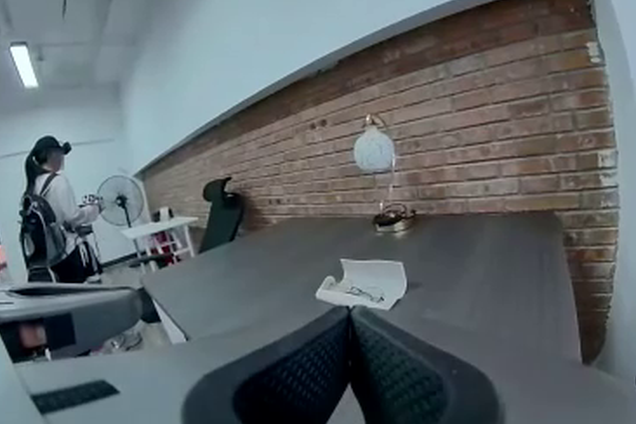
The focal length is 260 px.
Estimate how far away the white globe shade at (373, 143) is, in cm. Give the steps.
Real size ≈ 14.6 cm
Endpoints: (373, 125), (373, 171)
Size in the image = 171 − 125 = 46 px
Depth = focal length × real size ÷ size in the image = 260 × 14.6 ÷ 46 = 82.5 cm
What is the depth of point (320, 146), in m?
1.234
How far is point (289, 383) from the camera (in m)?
0.072
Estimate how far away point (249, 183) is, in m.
1.680
